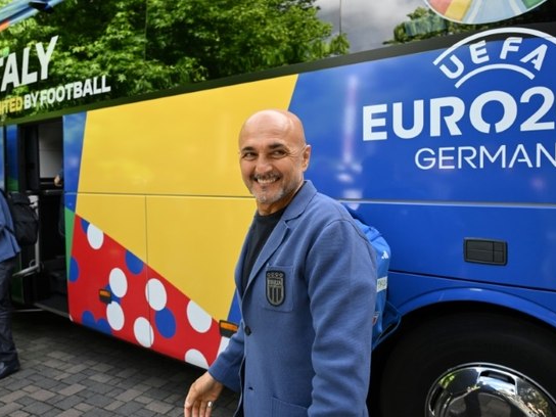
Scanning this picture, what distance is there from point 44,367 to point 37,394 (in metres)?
0.64

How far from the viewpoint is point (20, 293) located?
18.5 feet

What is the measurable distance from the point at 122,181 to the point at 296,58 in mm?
2008

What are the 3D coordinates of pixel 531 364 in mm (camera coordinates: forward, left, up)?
(2329, -1157, -711)

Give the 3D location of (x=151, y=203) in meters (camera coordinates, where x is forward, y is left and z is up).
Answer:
(4.04, 1.02, 0.04)

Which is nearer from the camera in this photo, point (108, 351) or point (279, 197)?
point (279, 197)

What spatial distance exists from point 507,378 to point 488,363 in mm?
104

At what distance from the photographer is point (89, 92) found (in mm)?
4423

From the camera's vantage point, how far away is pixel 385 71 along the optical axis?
2.67 metres

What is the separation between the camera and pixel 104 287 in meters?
4.50

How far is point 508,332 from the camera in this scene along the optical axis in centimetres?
241

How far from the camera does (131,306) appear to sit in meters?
4.25

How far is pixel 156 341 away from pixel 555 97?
3.26m

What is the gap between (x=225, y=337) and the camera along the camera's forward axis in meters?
3.51

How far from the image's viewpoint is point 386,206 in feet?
8.95

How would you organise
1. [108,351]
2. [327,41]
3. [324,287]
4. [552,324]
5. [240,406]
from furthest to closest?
[108,351] > [327,41] > [552,324] > [240,406] > [324,287]

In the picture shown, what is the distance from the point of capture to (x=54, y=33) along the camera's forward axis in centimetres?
466

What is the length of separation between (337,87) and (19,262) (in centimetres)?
457

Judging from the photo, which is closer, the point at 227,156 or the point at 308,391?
the point at 308,391

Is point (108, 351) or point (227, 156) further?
point (108, 351)

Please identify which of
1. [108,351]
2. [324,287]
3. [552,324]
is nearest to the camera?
[324,287]

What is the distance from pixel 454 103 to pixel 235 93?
1465 millimetres

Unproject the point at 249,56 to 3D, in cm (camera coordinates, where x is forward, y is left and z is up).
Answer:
(328, 18, 99)
